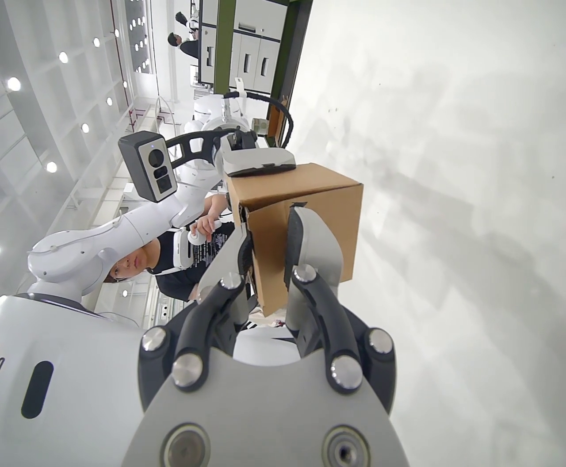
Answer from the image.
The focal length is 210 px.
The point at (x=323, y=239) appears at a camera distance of 9.5 cm.
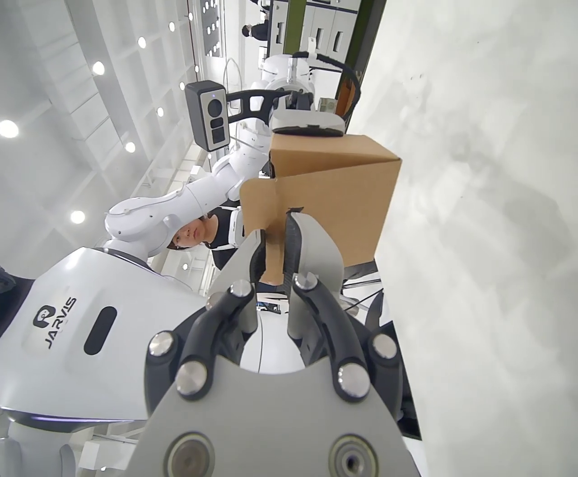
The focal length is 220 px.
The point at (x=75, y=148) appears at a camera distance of 328.5 cm.
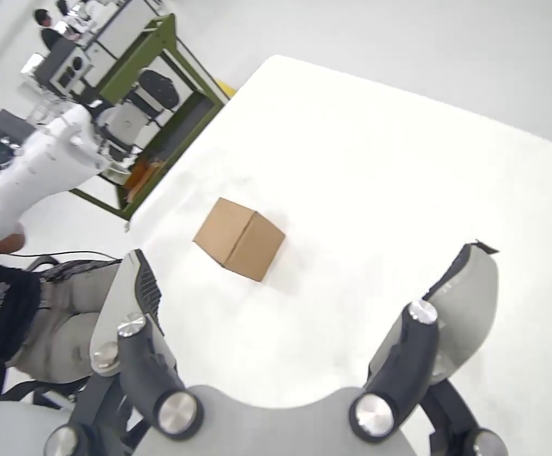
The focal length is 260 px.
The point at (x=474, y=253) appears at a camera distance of 7.8 cm.
